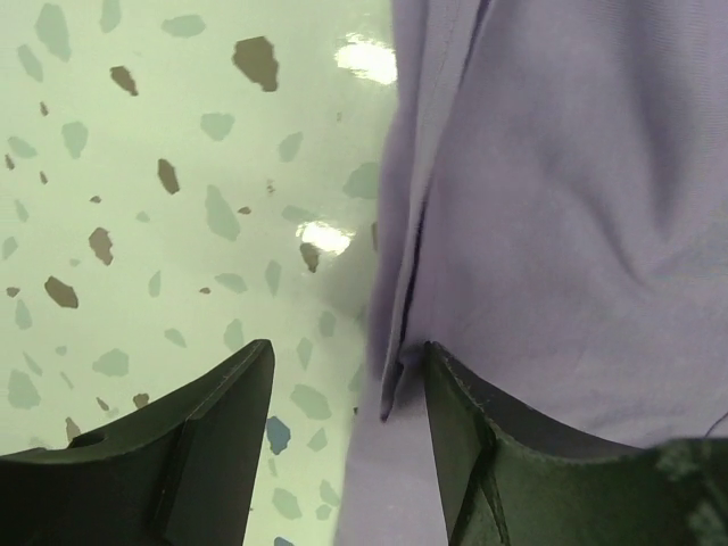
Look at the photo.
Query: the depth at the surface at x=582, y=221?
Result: 140 mm
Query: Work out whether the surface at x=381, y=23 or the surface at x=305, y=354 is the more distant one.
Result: the surface at x=305, y=354
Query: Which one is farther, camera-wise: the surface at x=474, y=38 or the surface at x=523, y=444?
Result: the surface at x=474, y=38
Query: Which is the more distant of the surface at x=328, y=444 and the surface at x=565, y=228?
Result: the surface at x=328, y=444
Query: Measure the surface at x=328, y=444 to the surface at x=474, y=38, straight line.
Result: 171 mm
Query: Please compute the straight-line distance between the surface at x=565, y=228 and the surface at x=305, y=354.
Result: 112 mm
